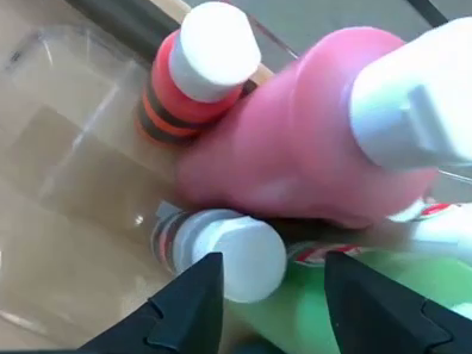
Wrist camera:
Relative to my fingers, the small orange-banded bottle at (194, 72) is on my left.
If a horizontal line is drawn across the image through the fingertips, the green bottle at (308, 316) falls below it.
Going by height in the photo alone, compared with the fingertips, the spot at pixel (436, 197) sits higher.
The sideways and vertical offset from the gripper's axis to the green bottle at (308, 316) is 1cm to the right and 2cm down.
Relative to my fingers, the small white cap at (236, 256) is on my left.
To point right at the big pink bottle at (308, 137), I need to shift 0cm to the right and 4cm up.
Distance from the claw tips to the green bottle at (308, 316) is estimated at 3cm.
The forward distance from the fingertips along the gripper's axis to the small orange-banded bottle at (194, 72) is 3cm.
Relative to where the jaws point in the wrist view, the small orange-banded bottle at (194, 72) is 5cm up.
